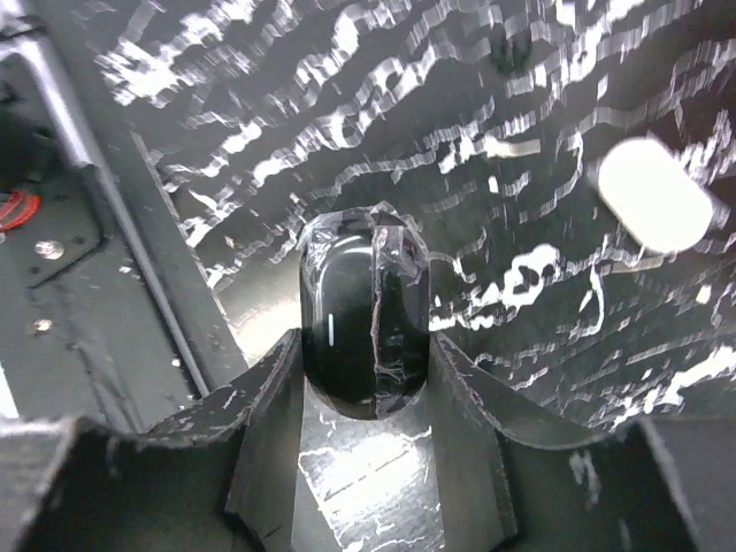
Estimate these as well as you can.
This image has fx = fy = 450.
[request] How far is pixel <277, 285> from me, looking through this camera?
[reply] roughly 30.2 centimeters
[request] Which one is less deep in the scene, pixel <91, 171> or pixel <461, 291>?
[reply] pixel <461, 291>
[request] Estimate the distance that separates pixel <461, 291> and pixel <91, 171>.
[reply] roughly 29.2 centimeters
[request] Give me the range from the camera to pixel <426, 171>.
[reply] roughly 30.0 centimeters
